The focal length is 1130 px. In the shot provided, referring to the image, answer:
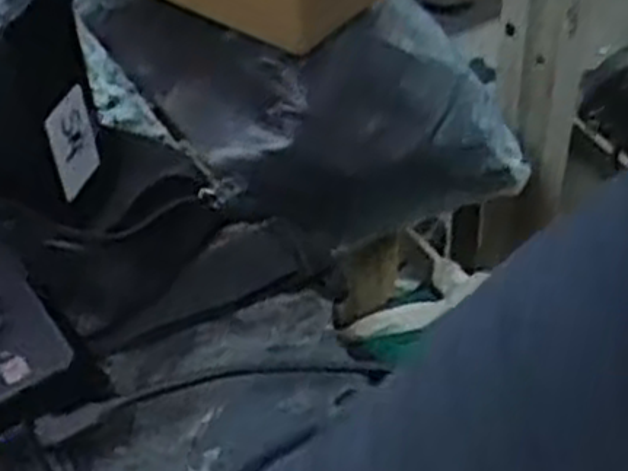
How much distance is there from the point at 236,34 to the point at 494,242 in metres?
0.59

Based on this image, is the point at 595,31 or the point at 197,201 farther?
the point at 595,31

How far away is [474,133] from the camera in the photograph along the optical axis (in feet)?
3.15

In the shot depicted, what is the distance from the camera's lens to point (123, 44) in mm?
942

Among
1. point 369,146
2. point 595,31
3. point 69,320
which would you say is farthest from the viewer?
point 595,31

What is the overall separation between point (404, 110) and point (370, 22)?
3.04 inches

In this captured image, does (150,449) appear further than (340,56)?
No

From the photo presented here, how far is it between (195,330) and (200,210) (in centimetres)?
6.0

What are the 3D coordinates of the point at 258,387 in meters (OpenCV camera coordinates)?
(-0.023, 0.065, 0.481)

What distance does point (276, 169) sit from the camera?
0.92 meters

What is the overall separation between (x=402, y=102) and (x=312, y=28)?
4.18 inches

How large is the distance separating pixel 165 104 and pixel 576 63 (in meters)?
0.53

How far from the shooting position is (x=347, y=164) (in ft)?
3.00

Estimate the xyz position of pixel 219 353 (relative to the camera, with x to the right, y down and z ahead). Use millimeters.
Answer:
(-42, 53, 507)

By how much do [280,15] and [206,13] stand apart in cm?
8.2

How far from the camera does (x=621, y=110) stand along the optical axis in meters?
0.86

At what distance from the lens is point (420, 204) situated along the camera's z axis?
98.2cm

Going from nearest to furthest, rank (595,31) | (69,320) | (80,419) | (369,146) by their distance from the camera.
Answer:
(80,419)
(69,320)
(369,146)
(595,31)

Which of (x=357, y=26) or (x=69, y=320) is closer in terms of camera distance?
(x=69, y=320)

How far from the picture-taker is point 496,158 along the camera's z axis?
96.9 cm

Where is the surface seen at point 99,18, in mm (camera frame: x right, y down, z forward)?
(-178, -180, 947)

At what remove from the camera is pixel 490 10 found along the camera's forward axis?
1940 millimetres

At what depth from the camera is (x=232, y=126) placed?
930 millimetres
